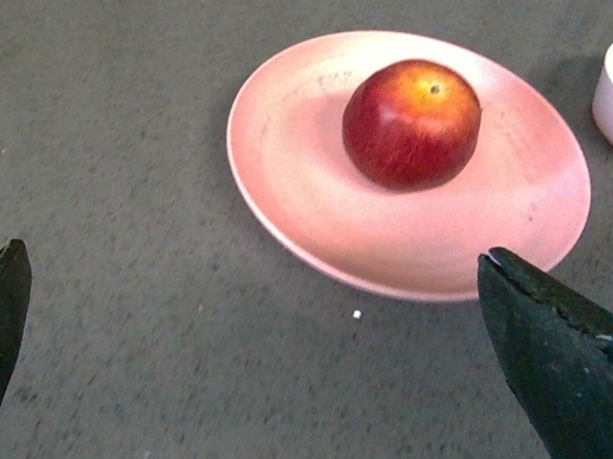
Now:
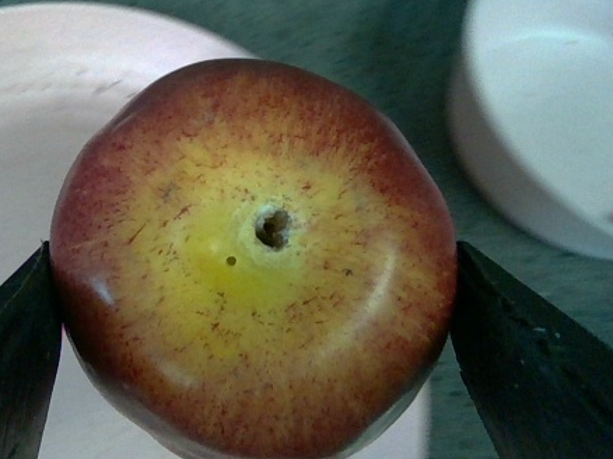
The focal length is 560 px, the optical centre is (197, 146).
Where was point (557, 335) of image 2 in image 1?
on the gripper
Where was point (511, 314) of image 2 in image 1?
on the gripper
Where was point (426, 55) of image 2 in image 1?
[576, 90]
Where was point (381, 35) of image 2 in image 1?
[551, 79]
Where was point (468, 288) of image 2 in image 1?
on the gripper
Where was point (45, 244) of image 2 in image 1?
on the gripper
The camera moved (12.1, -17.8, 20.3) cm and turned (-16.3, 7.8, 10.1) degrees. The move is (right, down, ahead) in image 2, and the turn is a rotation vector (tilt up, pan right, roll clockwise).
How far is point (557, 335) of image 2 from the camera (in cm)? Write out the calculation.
Match in image 1: it moves with the camera, so can't triangulate
Depth by eye ≈ 7.5 cm
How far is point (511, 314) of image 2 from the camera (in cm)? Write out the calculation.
Match in image 1: it moves with the camera, so can't triangulate
Depth by eye ≈ 8.0 cm
